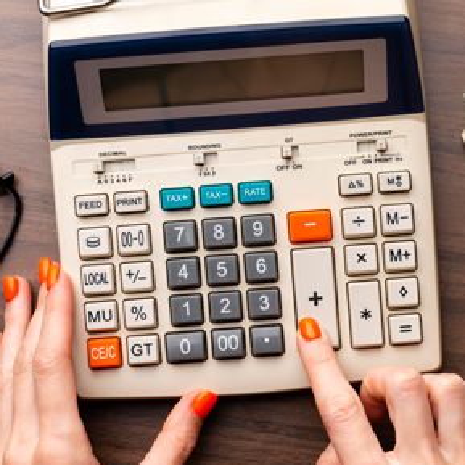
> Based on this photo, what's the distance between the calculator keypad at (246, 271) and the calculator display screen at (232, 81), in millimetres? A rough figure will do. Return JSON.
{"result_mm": 94}
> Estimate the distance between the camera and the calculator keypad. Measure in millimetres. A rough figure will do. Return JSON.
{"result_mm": 385}
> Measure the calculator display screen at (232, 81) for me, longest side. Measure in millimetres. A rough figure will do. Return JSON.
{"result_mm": 150}
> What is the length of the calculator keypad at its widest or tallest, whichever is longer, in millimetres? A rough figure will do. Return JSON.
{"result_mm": 168}
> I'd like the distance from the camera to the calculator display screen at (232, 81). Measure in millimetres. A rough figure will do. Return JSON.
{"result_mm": 381}
